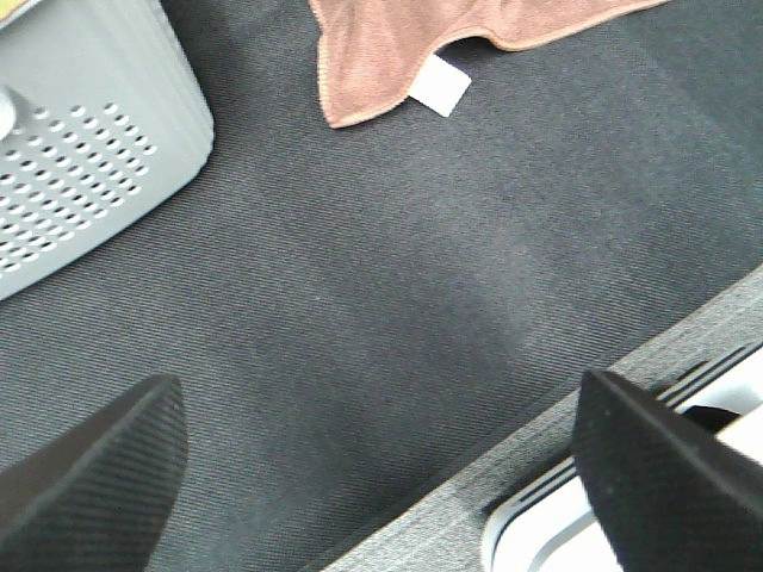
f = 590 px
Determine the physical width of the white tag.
2.9 cm
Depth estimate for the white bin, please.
25.9 cm
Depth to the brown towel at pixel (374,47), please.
35.9 cm
